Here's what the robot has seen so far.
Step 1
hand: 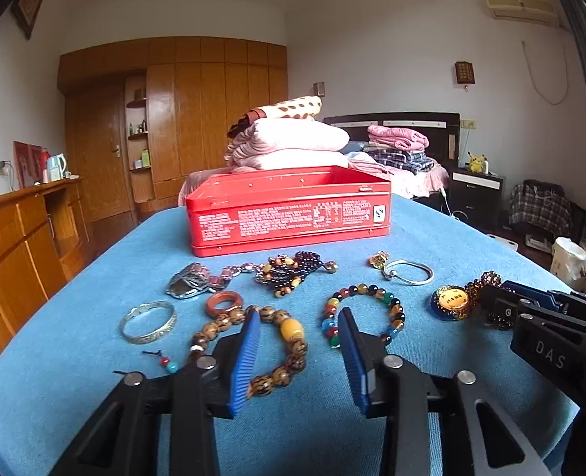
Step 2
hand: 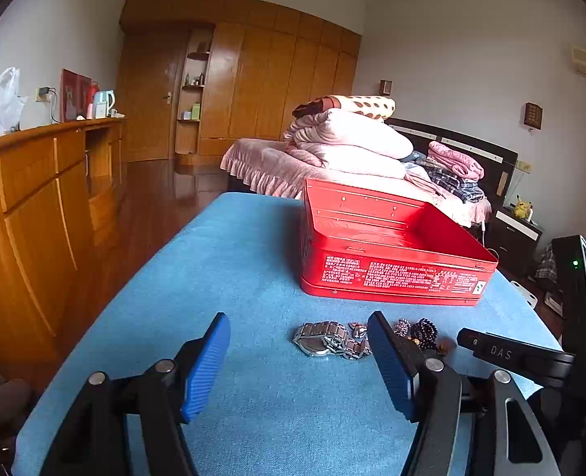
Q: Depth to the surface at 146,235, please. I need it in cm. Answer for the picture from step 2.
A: 136.7 cm
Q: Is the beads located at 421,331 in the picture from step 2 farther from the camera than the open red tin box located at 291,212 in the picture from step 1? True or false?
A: False
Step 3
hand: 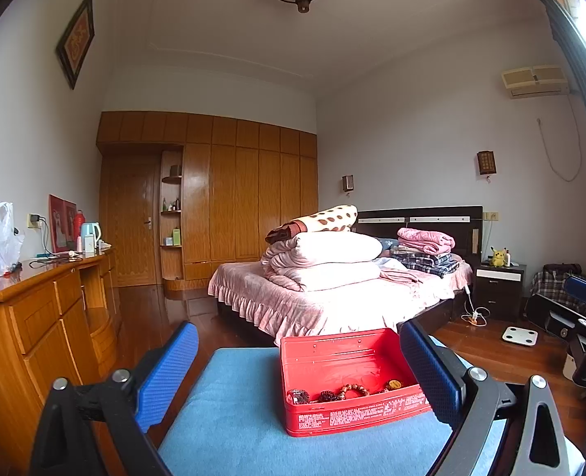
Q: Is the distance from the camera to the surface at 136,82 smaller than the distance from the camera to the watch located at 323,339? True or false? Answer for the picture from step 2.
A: False
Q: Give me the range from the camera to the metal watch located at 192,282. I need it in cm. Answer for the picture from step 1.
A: 20.3 cm
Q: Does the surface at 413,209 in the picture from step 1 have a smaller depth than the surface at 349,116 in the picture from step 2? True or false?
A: True
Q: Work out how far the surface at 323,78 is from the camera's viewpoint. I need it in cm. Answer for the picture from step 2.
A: 325.9 cm
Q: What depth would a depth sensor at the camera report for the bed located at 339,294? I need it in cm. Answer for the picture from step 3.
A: 126.5 cm
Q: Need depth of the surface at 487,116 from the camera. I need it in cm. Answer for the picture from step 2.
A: 180.5 cm
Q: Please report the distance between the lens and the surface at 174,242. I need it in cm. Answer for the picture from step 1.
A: 32.6 cm
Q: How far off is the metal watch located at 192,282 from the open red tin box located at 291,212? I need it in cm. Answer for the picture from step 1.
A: 12.8 cm
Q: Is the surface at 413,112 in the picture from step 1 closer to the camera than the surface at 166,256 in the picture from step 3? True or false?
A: True
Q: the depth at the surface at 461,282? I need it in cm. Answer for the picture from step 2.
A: 24.5 cm
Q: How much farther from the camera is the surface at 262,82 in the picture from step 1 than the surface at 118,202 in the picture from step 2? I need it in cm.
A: 176.1 cm
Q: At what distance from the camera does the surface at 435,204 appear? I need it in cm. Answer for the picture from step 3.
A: 250.8 cm
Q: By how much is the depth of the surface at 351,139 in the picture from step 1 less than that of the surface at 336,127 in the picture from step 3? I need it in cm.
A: 88.8 cm
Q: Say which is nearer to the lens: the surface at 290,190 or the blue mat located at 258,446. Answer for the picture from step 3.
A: The blue mat located at 258,446
